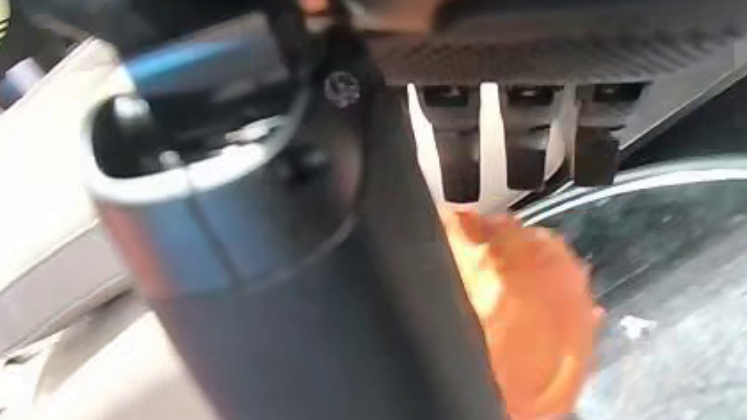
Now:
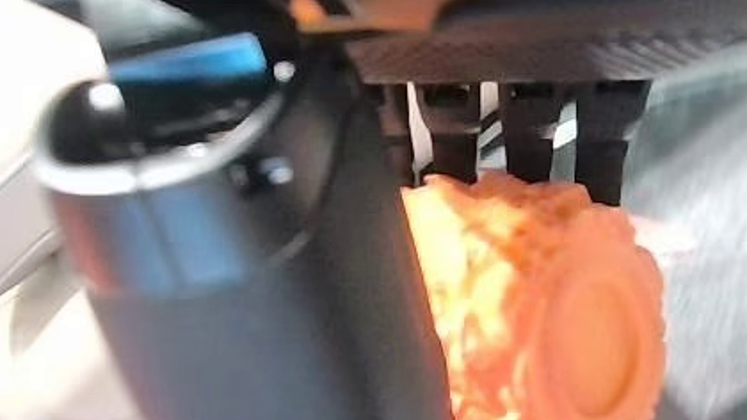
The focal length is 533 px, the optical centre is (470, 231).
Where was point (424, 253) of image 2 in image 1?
hidden
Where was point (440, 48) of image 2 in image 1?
on the gripper
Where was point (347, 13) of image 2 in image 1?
on the gripper
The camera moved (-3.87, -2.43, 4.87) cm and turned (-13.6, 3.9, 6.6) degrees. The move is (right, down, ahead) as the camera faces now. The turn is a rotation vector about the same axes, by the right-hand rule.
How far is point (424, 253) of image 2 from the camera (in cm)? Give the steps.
Match in image 1: hidden, so can't triangulate
Depth by eye ~ 10.5 cm
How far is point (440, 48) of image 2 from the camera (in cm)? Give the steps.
Match in image 1: it moves with the camera, so can't triangulate
Depth by eye ~ 6.4 cm
